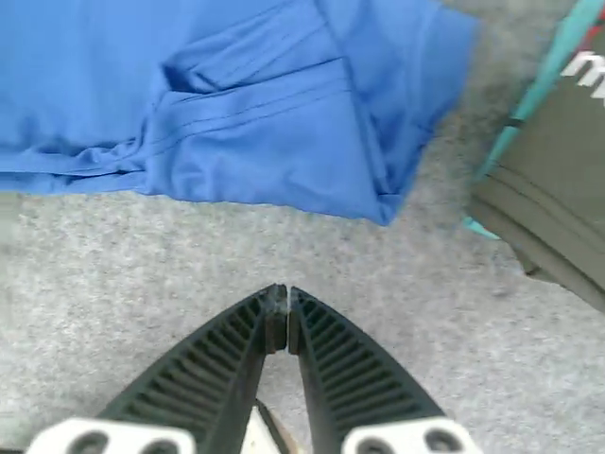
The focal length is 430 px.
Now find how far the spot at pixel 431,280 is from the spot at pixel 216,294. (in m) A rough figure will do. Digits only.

0.13

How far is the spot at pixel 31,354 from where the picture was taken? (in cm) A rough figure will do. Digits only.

25

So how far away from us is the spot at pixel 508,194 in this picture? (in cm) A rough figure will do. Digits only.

20

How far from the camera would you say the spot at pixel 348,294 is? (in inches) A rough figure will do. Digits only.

10

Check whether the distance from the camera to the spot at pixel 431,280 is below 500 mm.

Yes

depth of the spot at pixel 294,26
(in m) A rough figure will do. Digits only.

0.21

